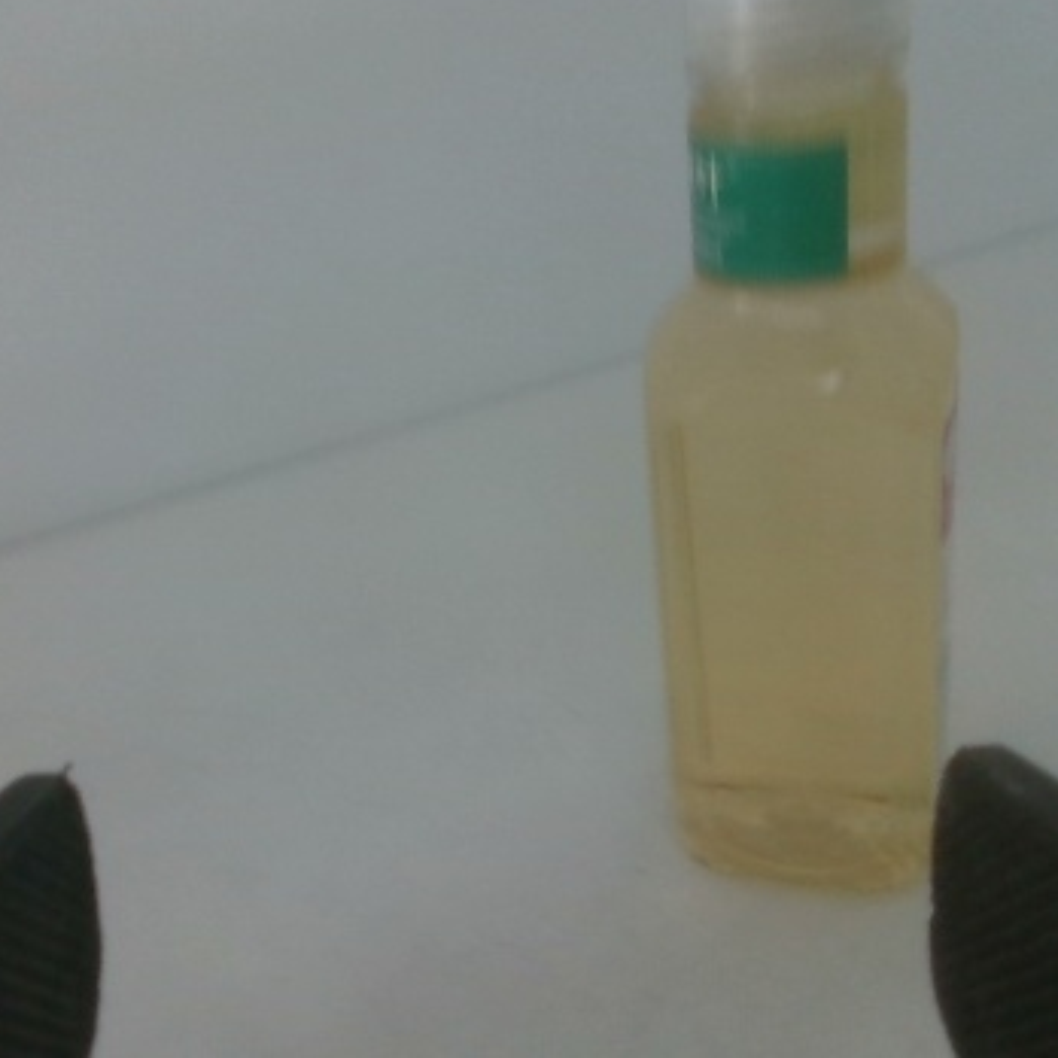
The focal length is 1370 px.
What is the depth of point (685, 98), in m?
0.575
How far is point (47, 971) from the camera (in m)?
0.105
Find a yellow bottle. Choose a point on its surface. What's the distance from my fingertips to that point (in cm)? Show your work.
Where the fingertips would meet: at (523, 848), depth ≈ 11.9 cm
Yellow bottle: at (807, 338), depth ≈ 26.3 cm
Ahead = object depth − fingertip depth = 26.3 − 11.9 = 14.4 cm
Right of the fingertips ≈ 5.9 cm
Down from the fingertips ≈ -6.3 cm
Total distance = √(ahead² + right² + down²) = √(14.4² + 5.9² + (-6.3)²) = 16.8 cm
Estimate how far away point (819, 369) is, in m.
0.264
